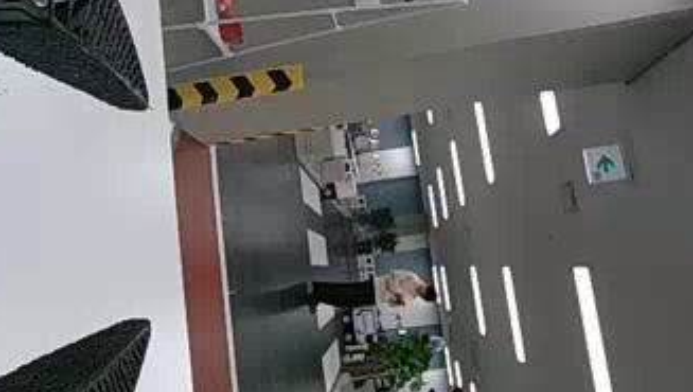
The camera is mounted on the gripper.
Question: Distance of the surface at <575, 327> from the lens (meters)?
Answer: 4.21 metres

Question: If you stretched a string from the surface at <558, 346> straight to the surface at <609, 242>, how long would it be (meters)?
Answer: 1.76 metres

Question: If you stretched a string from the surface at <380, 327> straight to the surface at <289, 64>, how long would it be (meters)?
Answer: 7.67 metres

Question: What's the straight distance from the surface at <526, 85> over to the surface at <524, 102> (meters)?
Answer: 2.22 metres

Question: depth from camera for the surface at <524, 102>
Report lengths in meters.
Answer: 4.82 metres

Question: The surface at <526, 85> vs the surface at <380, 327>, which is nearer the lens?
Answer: the surface at <526, 85>

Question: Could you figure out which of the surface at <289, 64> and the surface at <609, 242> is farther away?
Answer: the surface at <609, 242>

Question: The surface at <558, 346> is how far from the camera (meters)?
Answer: 4.68 metres

